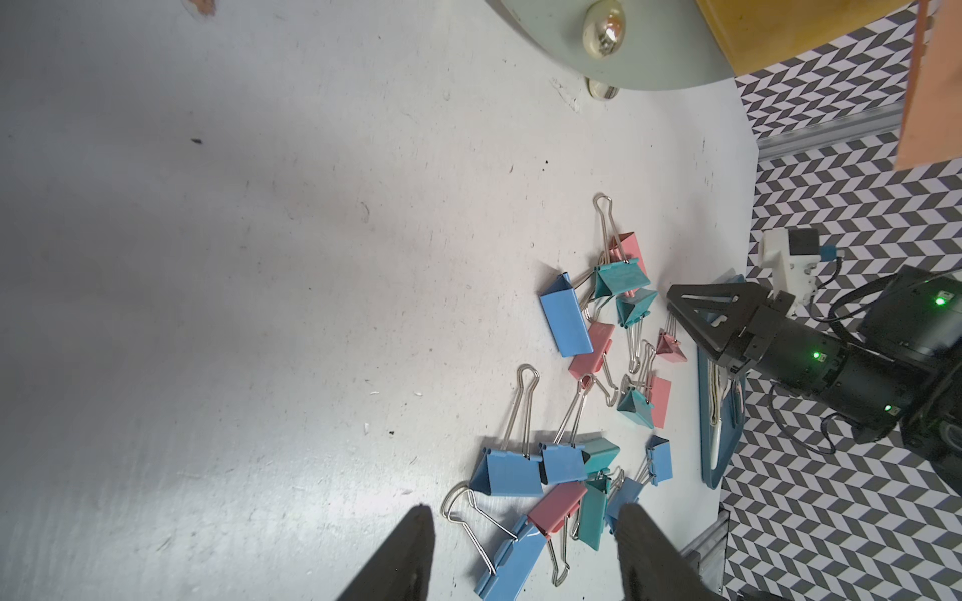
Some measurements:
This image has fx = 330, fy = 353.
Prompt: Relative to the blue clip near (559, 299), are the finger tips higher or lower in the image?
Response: Lower

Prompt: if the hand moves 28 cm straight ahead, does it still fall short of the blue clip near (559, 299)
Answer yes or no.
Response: No

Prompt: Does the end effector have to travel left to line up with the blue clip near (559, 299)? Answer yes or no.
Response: No

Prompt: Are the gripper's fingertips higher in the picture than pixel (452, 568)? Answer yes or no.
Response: Yes

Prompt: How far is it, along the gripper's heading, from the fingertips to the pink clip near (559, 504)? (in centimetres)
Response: Approximately 11.0 cm

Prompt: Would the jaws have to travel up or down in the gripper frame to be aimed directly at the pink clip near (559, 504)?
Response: Down

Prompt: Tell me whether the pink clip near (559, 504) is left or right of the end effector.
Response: Right

